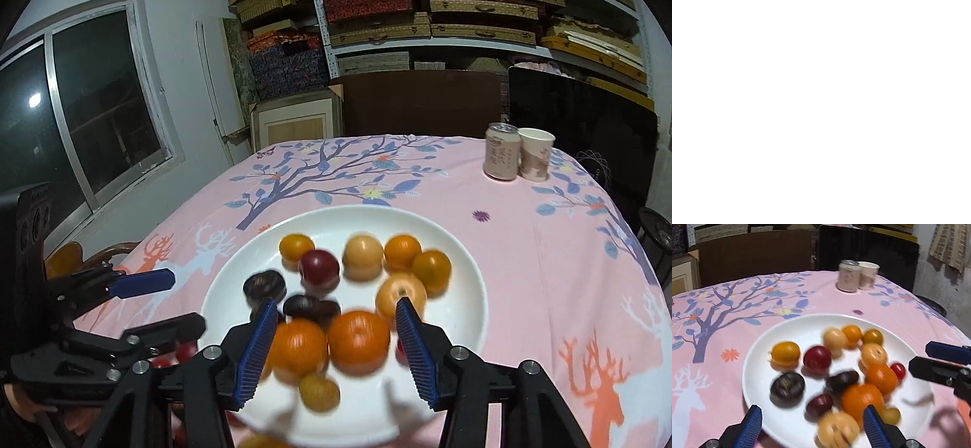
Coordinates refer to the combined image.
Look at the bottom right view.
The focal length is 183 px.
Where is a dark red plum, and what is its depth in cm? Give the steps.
Location: (819, 404)
Edges: (807, 414), (831, 396)
Span in pixels = √((831 − 807)² + (414 − 396)²) = 30 px
Real span ≈ 3.2 cm
Depth = focal length × real span ÷ span in pixels = 183 × 3.2 ÷ 30 = 19.5 cm
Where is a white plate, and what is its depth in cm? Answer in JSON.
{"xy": [761, 357], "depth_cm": 24.6}
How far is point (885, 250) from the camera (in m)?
1.221
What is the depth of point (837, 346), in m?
0.258
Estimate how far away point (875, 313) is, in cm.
41.9
